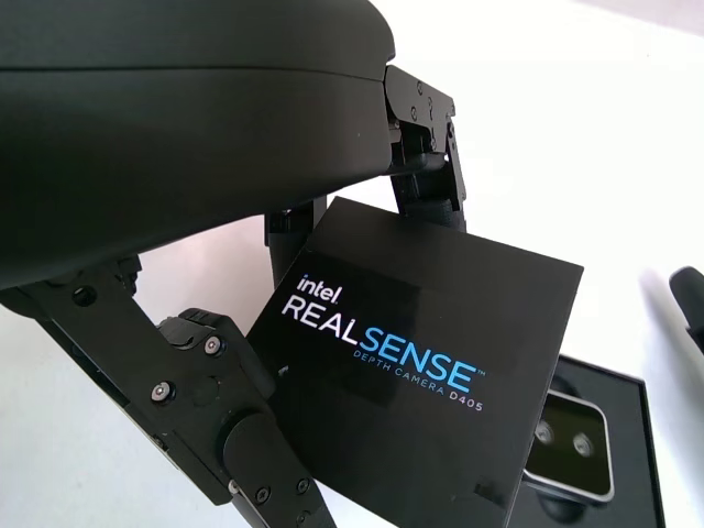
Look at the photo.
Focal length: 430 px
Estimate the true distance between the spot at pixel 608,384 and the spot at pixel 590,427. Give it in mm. Roughly 42 mm
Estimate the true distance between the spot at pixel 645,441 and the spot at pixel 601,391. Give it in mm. Roughly 29 mm
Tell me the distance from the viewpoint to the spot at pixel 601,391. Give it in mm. Roughly 226 mm
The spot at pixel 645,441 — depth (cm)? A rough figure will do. Roughly 21 cm
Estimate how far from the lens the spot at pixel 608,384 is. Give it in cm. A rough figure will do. Roughly 23 cm
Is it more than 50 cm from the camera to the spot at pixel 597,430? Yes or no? No
